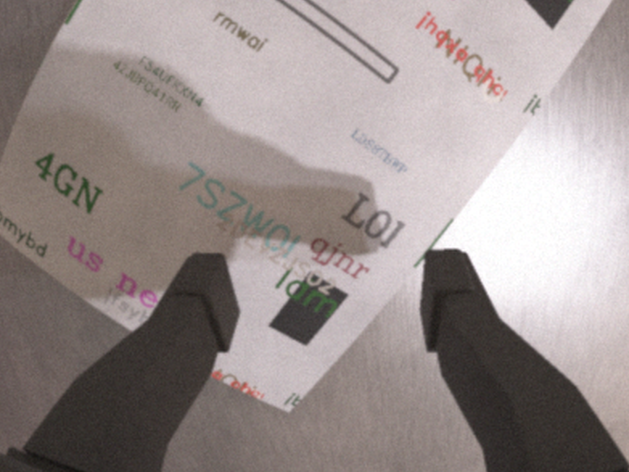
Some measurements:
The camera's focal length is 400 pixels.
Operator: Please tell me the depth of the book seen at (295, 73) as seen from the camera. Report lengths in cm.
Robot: 10.1 cm
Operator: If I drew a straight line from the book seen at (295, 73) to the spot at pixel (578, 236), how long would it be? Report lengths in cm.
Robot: 13.0 cm
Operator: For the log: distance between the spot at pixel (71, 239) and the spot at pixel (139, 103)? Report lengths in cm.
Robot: 5.0 cm
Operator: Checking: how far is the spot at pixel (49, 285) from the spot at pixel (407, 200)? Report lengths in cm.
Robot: 13.9 cm
